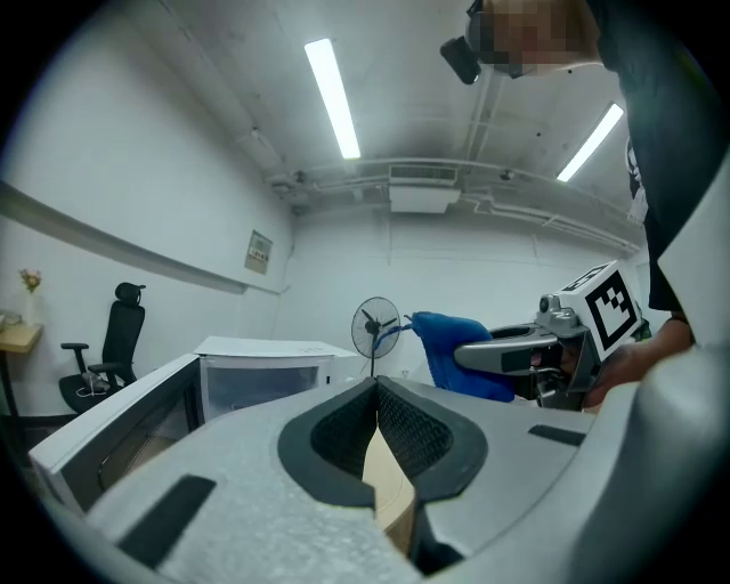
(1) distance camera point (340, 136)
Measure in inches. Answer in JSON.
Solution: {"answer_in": 53.1}
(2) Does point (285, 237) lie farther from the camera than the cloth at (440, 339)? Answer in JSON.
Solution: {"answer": true}
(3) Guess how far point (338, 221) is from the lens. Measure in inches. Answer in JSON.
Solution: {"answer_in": 113.8}
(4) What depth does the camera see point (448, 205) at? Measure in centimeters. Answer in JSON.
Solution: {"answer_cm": 269.1}
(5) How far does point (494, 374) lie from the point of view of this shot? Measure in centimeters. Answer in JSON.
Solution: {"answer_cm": 14.5}
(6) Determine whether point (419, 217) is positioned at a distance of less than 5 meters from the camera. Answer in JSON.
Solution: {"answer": true}
